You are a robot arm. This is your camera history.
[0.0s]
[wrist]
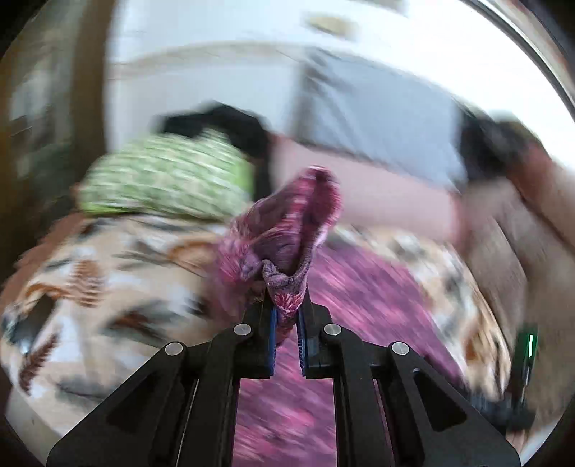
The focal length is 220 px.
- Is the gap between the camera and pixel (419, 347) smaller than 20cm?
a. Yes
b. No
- b
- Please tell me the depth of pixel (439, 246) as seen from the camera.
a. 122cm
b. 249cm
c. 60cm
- c
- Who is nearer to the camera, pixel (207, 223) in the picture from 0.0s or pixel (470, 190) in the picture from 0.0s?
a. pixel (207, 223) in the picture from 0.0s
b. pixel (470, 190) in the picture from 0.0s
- a
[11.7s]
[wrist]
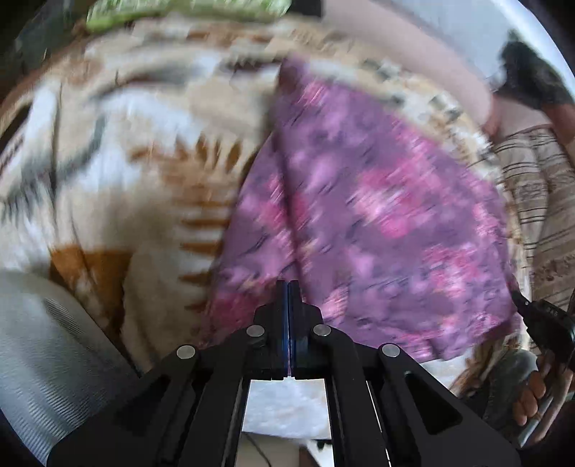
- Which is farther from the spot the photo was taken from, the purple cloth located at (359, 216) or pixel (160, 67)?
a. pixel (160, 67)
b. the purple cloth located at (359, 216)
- a
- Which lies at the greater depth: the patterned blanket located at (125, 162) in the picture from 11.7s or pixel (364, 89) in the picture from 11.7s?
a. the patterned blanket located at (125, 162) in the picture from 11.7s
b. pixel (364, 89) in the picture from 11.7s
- b
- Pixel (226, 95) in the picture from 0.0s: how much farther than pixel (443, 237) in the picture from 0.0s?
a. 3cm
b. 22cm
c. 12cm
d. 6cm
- c
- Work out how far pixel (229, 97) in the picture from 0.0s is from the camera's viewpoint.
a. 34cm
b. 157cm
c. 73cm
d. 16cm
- c
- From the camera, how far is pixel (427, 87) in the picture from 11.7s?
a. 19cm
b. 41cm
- b
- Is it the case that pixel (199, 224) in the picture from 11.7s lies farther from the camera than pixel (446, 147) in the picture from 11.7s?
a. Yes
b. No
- b
